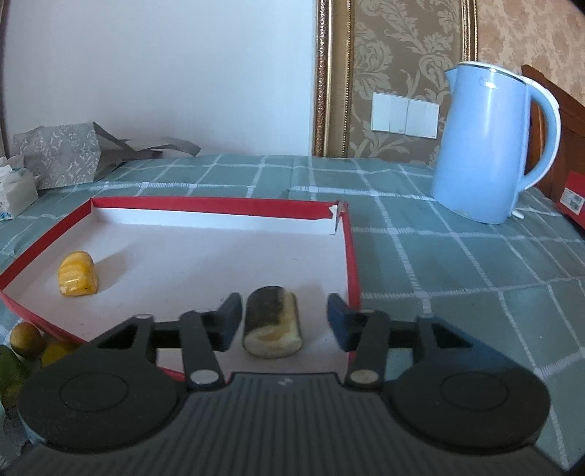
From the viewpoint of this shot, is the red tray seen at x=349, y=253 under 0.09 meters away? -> No
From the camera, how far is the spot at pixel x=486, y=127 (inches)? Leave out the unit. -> 11.2
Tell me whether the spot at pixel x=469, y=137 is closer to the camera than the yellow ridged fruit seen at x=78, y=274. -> No
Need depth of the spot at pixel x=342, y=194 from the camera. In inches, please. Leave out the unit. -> 14.9
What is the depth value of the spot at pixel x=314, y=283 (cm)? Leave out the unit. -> 21.6
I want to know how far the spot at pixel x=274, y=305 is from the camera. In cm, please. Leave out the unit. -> 15.1
